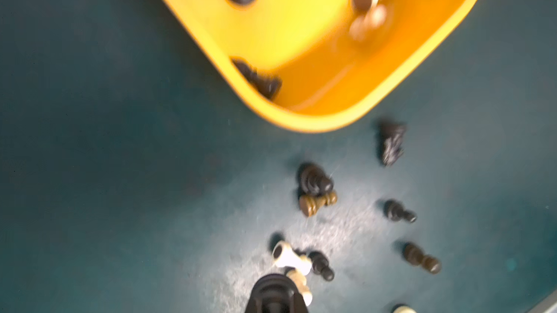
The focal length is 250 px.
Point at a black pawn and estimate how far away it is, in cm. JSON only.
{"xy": [316, 184], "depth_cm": 17.0}
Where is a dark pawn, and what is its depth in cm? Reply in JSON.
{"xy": [321, 264], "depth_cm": 18.6}
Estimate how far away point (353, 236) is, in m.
0.199
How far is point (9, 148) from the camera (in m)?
0.155
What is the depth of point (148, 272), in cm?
17.4
